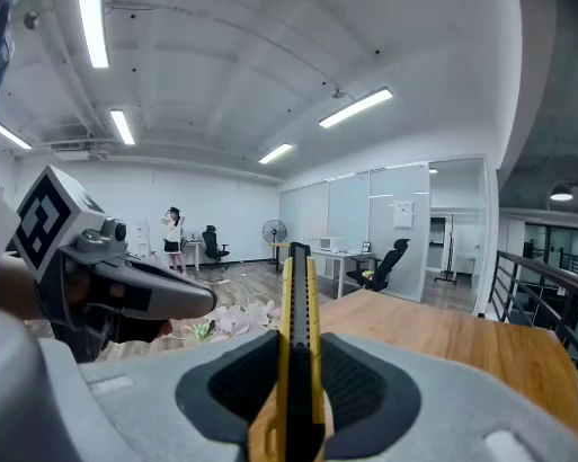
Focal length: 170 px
Input: Distance of point column 294, row 274 from the lens?
Output: 13 cm
Input: From the camera's point of view, is point column 325, row 190 or point column 264, row 167 farther away?
Output: point column 264, row 167
Input: Depth ordering question: point column 169, row 247 in front of point column 250, row 180 relative to the camera?
Output: yep
